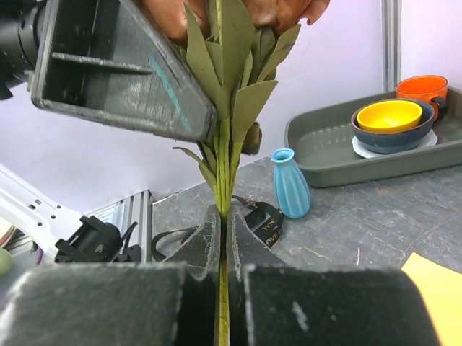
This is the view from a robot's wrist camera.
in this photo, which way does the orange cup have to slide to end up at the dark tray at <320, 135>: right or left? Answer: left
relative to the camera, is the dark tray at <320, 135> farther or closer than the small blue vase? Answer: farther
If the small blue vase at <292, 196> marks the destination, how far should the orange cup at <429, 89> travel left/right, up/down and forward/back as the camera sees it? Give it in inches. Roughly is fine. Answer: left: 12, down: 8 and back: 4
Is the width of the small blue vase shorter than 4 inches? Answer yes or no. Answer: yes
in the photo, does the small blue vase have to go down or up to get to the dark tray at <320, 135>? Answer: up
